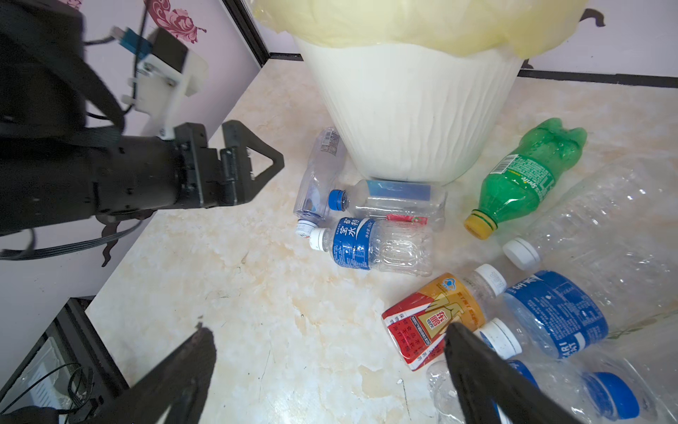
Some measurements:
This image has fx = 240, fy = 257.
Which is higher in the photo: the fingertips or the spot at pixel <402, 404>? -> the fingertips
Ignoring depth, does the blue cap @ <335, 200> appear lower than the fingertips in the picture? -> no
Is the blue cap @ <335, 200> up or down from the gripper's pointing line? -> down
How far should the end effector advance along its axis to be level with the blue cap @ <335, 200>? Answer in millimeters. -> 259 millimeters
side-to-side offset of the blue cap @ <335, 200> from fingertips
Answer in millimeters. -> 13 millimeters right
